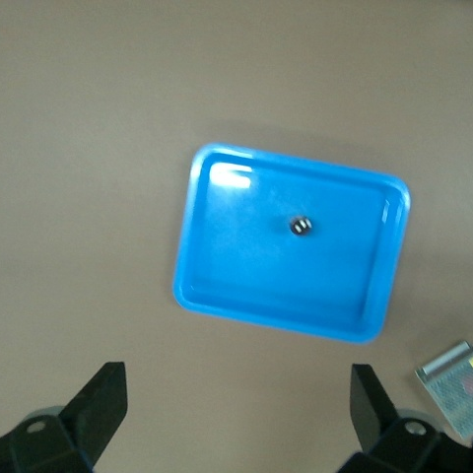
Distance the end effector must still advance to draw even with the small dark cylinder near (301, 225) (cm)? 40.4 cm
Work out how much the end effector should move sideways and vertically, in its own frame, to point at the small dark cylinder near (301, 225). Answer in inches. right: 2.6 in, up: 2.0 in
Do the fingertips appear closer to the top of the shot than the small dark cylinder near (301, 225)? no
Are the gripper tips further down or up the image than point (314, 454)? up
